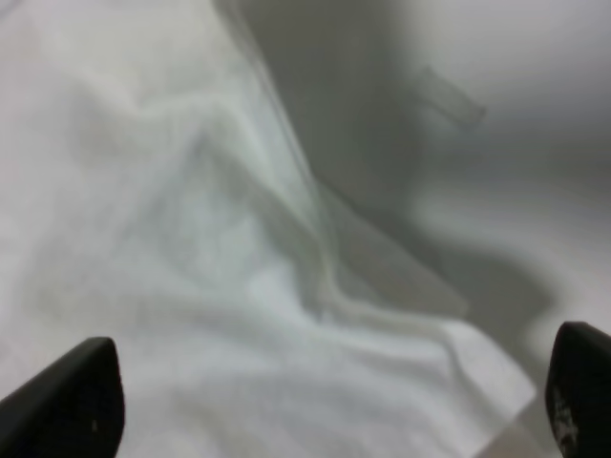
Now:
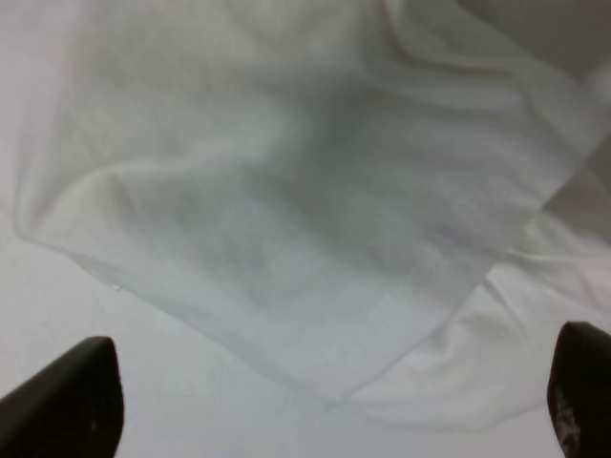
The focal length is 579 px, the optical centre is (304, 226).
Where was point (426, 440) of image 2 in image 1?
out of view
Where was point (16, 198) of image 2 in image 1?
out of view
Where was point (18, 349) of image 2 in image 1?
out of view
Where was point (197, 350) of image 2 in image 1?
out of view
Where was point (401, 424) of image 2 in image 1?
out of view
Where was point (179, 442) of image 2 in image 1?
out of view
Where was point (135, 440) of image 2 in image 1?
out of view
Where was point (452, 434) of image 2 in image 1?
out of view
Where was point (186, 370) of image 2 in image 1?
out of view
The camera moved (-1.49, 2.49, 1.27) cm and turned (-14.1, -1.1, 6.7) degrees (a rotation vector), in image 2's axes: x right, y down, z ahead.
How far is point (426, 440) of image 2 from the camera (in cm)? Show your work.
Same point in image 1: out of view, so can't triangulate
Depth: about 28.7 cm
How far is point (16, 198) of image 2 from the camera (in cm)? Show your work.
Same point in image 1: out of view, so can't triangulate
Depth: about 25.7 cm
